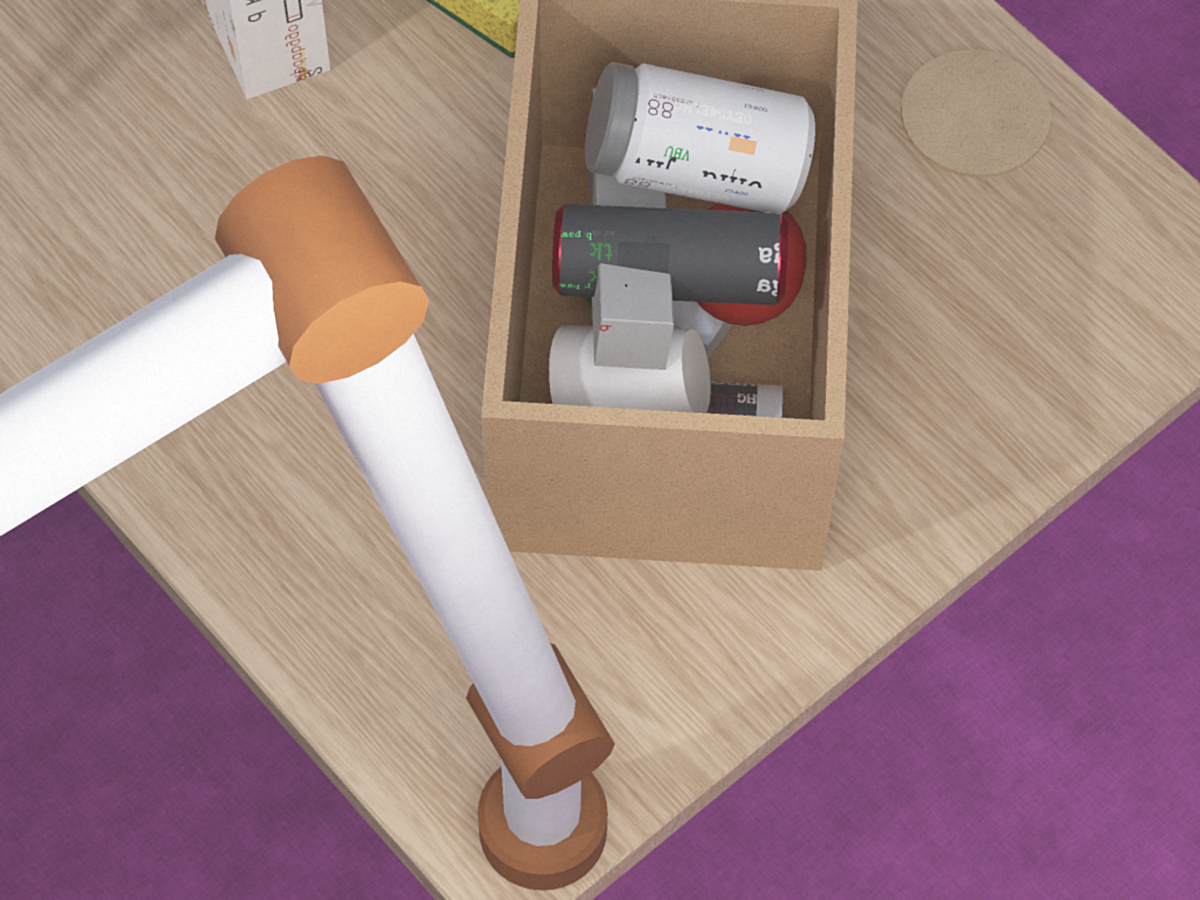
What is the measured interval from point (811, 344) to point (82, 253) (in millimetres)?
463

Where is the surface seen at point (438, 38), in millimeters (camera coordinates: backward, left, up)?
(-1979, 106, 271)

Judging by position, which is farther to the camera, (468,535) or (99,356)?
(468,535)

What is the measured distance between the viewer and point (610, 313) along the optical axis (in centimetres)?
168.7

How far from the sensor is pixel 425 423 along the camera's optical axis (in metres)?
1.186

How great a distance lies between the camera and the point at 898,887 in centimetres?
270.7

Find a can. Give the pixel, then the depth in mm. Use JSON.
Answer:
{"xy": [675, 248], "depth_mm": 1711}

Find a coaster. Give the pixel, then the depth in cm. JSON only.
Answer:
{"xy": [975, 113], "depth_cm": 195.0}

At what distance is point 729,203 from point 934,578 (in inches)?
10.17

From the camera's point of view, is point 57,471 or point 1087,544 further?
point 1087,544

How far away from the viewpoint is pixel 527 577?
5.903 ft

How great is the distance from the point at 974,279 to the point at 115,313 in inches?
21.26

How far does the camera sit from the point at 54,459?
1062 mm

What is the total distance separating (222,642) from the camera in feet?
5.838

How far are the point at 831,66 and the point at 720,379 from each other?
20.3 cm

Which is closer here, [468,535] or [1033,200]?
[468,535]

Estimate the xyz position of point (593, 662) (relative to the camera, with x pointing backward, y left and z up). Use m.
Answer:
(-1.774, 0.004, -0.125)

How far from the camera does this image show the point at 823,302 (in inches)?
69.21

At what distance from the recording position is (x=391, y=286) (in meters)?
1.061
